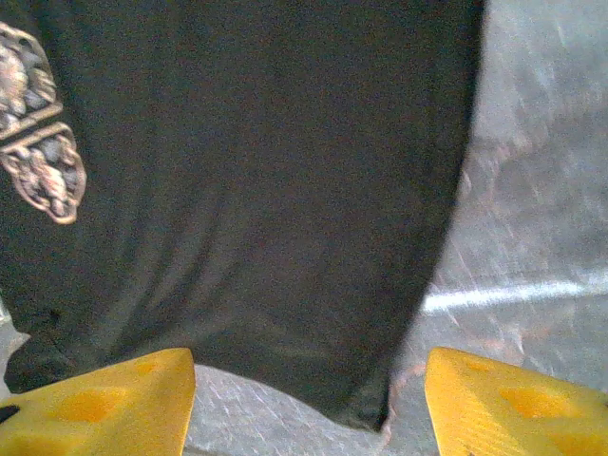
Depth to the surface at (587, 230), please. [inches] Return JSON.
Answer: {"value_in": 4.7}
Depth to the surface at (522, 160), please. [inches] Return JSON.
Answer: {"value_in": 4.9}
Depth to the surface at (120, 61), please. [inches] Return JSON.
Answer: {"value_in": 8.6}
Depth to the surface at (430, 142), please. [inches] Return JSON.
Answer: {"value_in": 5.4}
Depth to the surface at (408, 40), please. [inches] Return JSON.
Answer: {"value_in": 5.2}
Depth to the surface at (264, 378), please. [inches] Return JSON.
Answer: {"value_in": 9.2}
